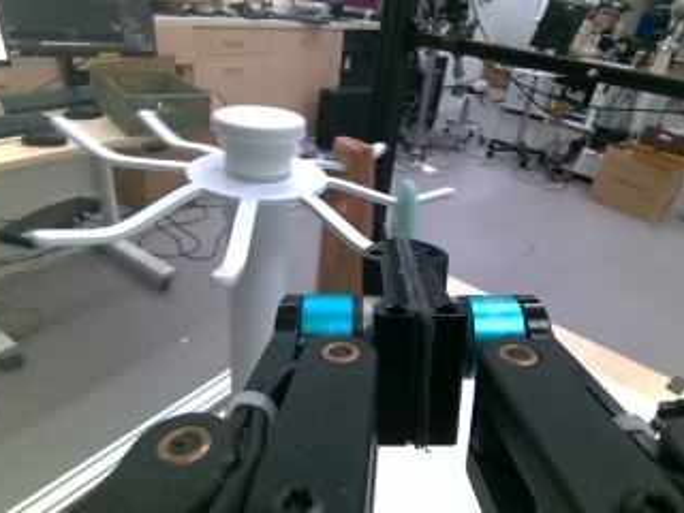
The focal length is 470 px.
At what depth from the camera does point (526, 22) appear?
12.141ft

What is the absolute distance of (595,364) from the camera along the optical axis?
0.720m

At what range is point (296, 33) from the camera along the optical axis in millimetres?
3090

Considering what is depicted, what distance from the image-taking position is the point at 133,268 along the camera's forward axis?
1903 mm

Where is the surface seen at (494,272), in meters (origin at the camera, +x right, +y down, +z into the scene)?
(0.721, 0.075, 2.165)

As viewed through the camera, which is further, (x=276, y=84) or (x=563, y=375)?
(x=276, y=84)

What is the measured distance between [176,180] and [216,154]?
245.6 centimetres

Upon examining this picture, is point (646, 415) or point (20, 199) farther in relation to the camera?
point (20, 199)

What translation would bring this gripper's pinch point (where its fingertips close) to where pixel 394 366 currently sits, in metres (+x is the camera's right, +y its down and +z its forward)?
(-0.003, 0.013, -0.029)

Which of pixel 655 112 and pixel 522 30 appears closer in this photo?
pixel 655 112

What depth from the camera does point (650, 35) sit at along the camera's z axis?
3860 mm

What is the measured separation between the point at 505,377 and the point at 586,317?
2.122 m

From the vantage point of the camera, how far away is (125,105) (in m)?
1.374

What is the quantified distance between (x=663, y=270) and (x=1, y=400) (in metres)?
2.829

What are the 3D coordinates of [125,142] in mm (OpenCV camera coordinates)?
(-640, -338, 1382)

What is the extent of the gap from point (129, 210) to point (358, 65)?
84.44 inches

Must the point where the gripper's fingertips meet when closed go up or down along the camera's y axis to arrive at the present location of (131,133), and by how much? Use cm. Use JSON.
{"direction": "up", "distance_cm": 37.7}

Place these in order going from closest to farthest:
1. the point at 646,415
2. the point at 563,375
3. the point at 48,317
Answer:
1. the point at 563,375
2. the point at 646,415
3. the point at 48,317

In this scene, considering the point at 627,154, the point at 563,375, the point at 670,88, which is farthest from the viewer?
the point at 627,154

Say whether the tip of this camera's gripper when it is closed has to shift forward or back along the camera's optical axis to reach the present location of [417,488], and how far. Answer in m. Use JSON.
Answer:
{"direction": "forward", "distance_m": 0.390}

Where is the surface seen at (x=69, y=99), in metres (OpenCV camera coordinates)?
(-0.920, -0.531, 1.581)

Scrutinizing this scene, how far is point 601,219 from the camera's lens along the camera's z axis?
2842mm

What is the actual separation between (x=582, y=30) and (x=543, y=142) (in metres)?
0.898

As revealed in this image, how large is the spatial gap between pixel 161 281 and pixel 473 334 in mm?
1844

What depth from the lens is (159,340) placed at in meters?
1.568

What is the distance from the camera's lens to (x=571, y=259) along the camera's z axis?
234.6 centimetres

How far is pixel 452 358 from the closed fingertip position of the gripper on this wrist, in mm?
32
